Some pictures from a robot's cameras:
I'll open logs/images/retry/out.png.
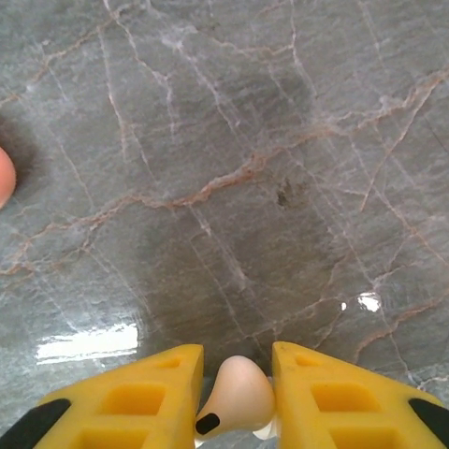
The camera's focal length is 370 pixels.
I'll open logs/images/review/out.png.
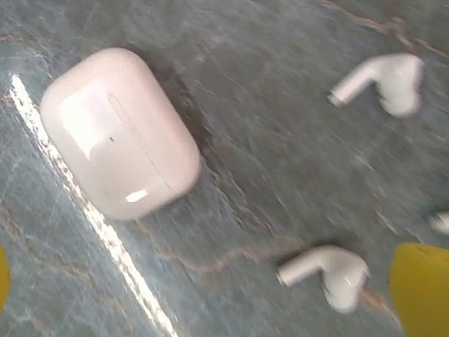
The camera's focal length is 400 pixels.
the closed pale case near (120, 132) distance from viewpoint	140 millimeters
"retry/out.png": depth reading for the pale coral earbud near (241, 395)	86 millimeters
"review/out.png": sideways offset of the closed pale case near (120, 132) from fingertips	27 millimeters left
